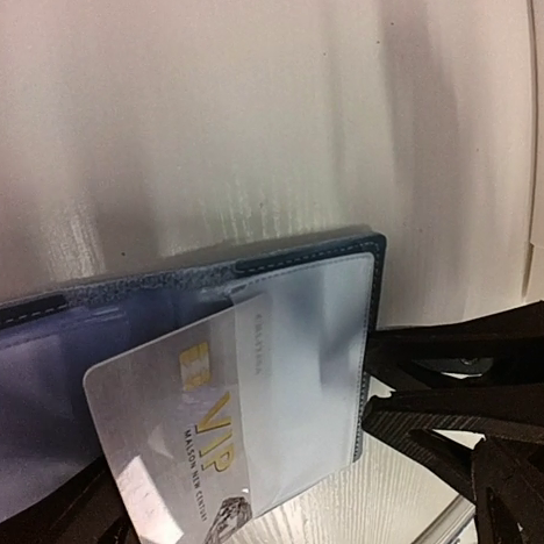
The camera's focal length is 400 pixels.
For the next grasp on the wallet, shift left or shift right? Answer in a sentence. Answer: To reach the wallet, the hand has to go left.
